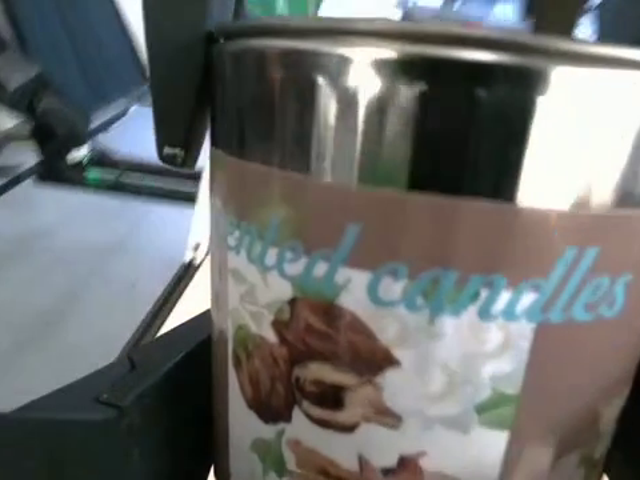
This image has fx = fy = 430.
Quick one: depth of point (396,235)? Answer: 5.0 cm
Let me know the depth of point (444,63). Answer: 4.4 cm
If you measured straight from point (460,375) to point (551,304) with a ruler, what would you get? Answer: 1.4 cm
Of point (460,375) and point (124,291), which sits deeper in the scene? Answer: point (124,291)
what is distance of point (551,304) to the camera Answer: 5.1 cm
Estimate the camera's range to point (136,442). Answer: 6.3 cm
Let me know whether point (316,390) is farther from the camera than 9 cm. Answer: no
